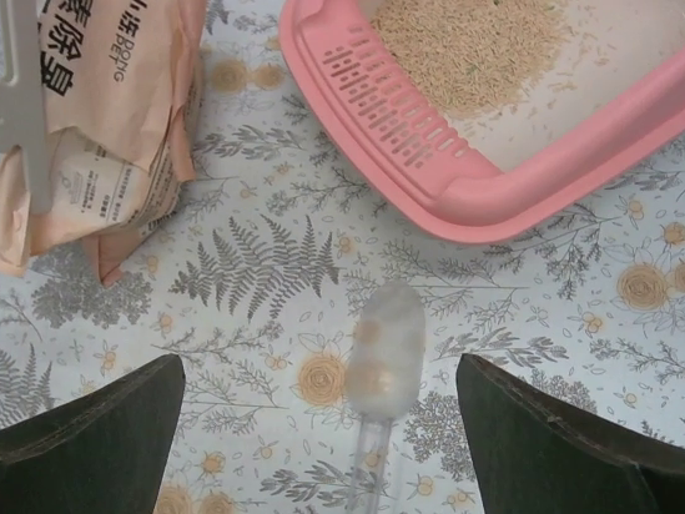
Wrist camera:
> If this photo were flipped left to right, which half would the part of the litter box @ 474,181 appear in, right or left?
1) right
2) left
2)
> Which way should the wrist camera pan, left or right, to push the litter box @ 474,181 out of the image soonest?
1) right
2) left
2)
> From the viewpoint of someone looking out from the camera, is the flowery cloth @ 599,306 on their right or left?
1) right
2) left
1)
